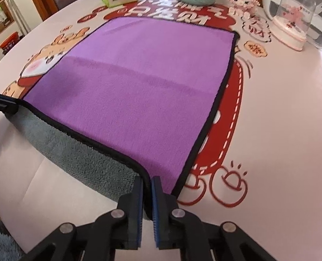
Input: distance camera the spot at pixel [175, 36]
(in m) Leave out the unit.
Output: 0.266
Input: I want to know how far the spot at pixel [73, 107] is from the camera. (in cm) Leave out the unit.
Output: 19.9
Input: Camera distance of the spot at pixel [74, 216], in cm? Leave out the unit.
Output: 13.8
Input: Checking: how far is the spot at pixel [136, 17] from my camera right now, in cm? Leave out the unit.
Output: 31.8
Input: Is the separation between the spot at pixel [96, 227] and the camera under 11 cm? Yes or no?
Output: yes
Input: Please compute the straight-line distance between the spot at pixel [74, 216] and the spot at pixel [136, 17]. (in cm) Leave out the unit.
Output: 39.8
